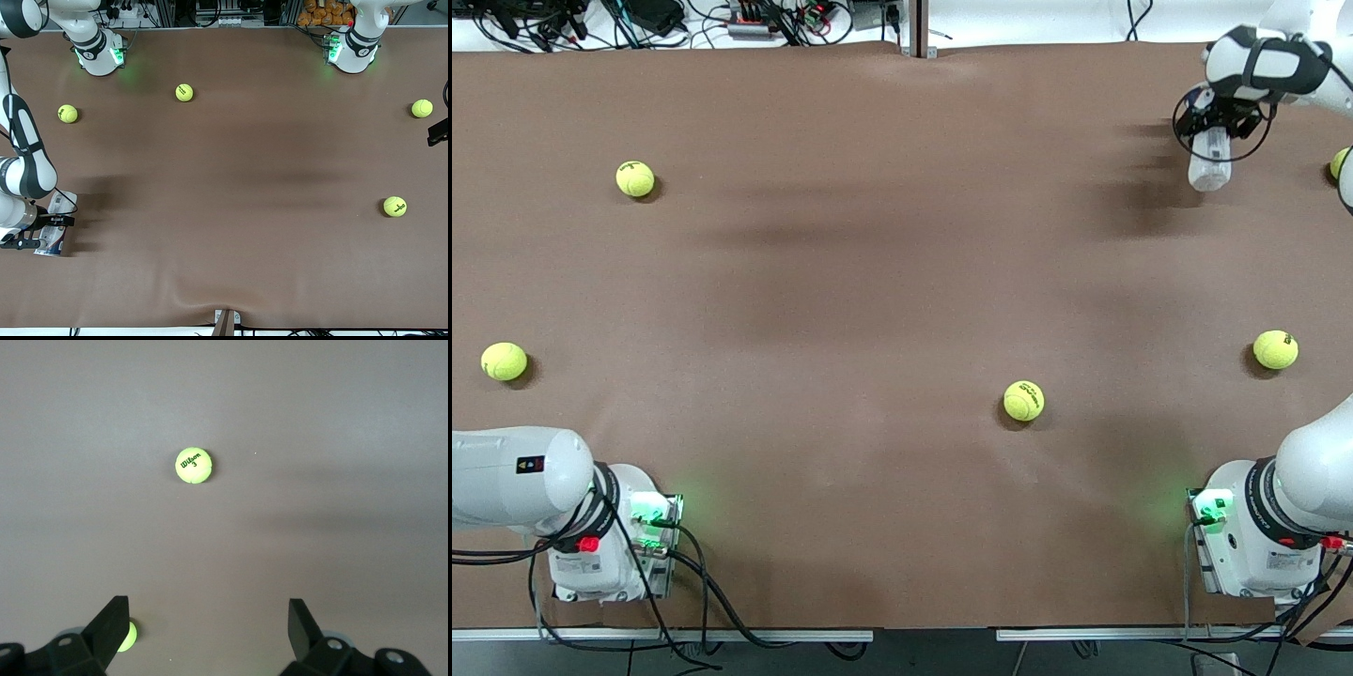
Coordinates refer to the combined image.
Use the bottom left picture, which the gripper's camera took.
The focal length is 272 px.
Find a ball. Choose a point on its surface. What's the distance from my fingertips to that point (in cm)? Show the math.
Where the fingertips would meet: pixel (209, 613), depth ~ 16.4 cm
Ball: pixel (194, 466), depth ~ 49.7 cm
Ahead = object depth - fingertip depth = 49.7 - 16.4 = 33.3 cm
Right of the fingertips ~ -4.8 cm
Down from the fingertips ~ -14.4 cm
Straight-line distance = sqrt(ahead**2 + right**2 + down**2) = sqrt(33.3**2 + (-4.8)**2 + (-14.4)**2) = 36.6 cm
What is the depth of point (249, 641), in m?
0.636
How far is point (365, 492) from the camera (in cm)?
55.2
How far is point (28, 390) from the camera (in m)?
0.534
